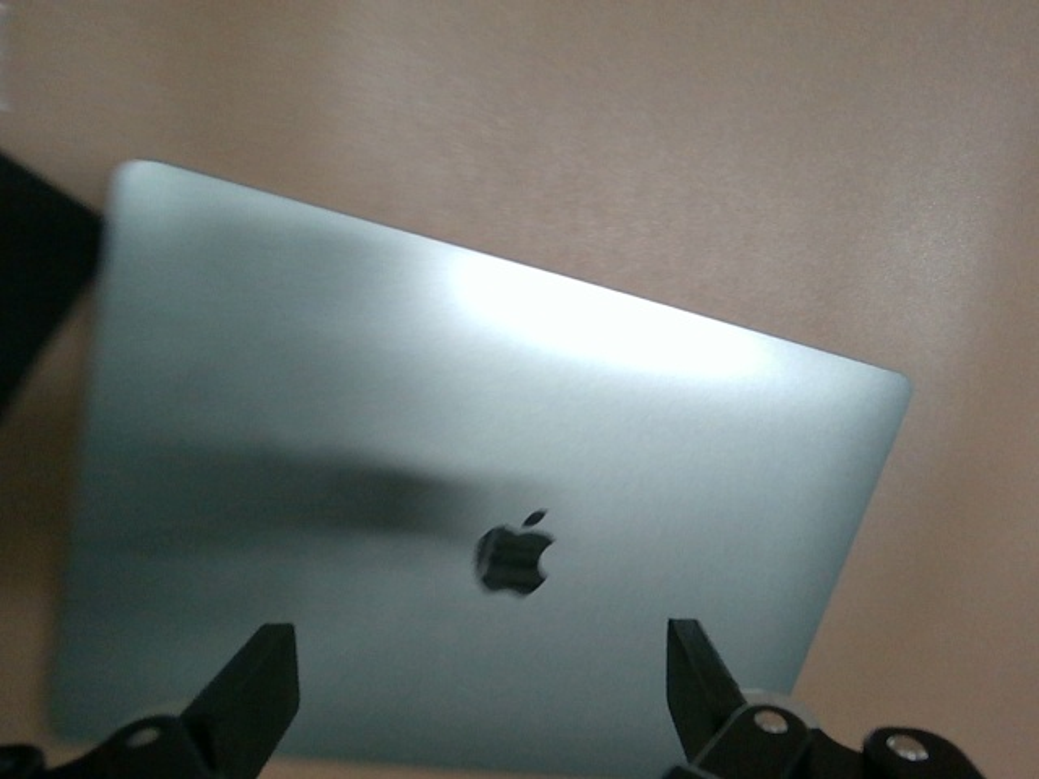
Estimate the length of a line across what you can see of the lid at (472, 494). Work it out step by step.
Physical span ≈ 30.3 cm
Edge pixels: (82, 447), (849, 541)
Apparent span = √((849 - 82)² + (541 - 447)²) = 773 px
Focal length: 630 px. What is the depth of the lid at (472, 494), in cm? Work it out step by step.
Depth = focal length · physical span / apparent span = 630 · 30.3 / 773 = 24.7 cm
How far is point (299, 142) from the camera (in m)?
0.202
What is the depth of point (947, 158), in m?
0.249
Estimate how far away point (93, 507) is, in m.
0.212
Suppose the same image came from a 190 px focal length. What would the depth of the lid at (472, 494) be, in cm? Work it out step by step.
Depth = focal length · physical span / apparent span = 190 · 30.3 / 773 = 7.4 cm
